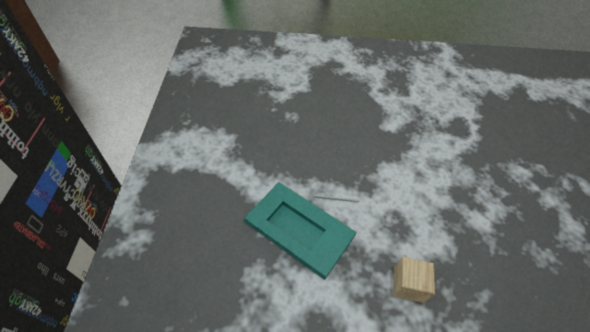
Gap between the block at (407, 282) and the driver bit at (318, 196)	81 millimetres
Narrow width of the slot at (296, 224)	30 millimetres
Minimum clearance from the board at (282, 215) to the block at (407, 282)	50 millimetres
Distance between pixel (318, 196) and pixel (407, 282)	134 millimetres
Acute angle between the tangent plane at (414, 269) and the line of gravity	90°
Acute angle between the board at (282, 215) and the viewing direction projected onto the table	58°
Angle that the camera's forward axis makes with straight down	37°
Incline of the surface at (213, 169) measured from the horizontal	0°
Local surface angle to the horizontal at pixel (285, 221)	0°
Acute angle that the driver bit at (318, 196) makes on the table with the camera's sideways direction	6°
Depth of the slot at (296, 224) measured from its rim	8 millimetres
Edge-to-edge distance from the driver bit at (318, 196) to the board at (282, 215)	12 millimetres
